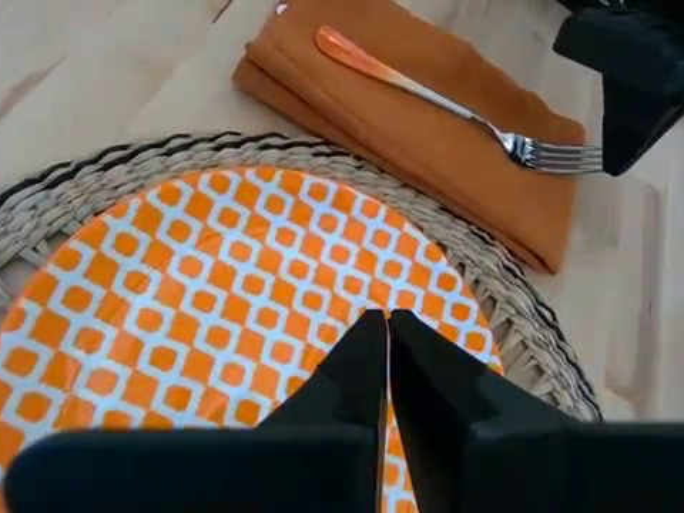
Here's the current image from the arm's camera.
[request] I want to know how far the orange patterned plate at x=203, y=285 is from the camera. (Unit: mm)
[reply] 202 millimeters
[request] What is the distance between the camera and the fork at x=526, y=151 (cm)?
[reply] 31.3 centimeters
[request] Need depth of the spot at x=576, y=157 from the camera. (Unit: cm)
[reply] 33.0 centimeters
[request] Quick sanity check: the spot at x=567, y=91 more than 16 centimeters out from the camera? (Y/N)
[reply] Y
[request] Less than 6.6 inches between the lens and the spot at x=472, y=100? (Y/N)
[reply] N
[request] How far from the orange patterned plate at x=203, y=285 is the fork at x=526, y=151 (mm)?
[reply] 231 millimeters
